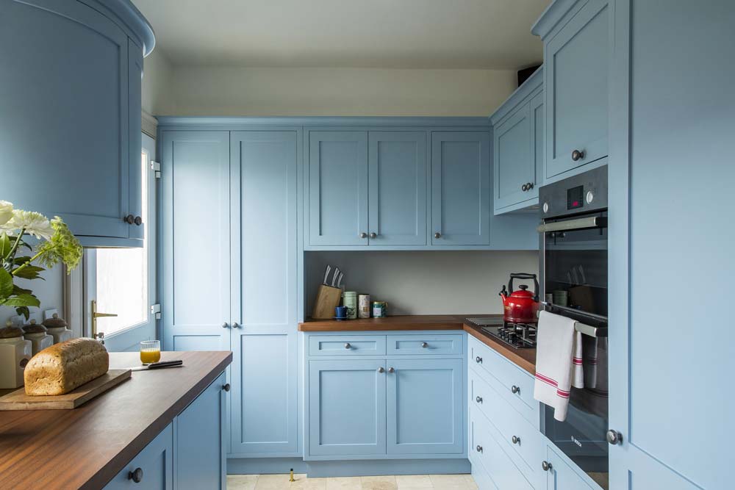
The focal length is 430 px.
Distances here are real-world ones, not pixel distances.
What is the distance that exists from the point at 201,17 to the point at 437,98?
1665mm

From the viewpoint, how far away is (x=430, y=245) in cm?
289

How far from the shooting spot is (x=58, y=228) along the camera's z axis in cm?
105

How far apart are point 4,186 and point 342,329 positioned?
1910mm

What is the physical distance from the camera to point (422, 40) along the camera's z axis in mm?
2738

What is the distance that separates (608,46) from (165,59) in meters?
2.81

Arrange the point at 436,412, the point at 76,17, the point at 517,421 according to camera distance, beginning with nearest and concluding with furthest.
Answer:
the point at 76,17
the point at 517,421
the point at 436,412

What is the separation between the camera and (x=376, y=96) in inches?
125

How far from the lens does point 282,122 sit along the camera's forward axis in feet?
9.29

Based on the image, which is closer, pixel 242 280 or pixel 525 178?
pixel 525 178

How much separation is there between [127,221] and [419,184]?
6.06ft

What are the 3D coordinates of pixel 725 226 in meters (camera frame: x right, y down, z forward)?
(0.68, -0.03, 0.81)

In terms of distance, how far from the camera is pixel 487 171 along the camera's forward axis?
2.91 m

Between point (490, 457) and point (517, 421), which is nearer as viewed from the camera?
point (517, 421)

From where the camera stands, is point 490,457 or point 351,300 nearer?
point 490,457

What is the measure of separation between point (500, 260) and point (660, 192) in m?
2.32

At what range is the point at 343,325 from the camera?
274cm

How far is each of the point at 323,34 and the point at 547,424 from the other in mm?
2428

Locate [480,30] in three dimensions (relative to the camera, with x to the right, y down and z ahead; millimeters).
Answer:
(691, -1315, 2633)

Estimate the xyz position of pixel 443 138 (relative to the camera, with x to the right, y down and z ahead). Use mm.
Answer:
(513, -718, 2896)

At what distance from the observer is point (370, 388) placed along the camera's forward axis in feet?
9.04

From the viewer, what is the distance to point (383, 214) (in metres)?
2.87

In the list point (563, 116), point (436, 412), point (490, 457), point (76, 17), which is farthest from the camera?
point (436, 412)
